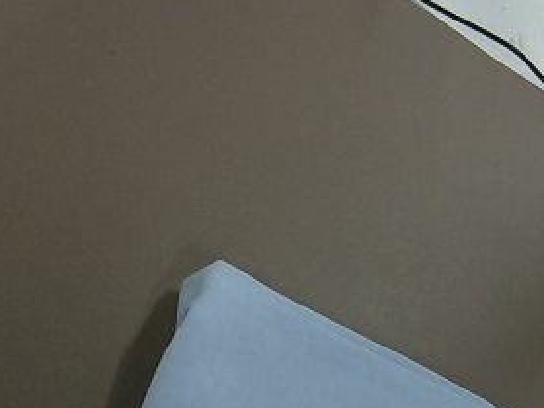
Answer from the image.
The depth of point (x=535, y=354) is 330 mm.
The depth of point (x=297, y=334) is 287 mm.
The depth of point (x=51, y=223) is 269 mm.
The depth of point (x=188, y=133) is 309 mm.
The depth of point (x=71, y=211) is 274 mm.
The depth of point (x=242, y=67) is 335 mm.
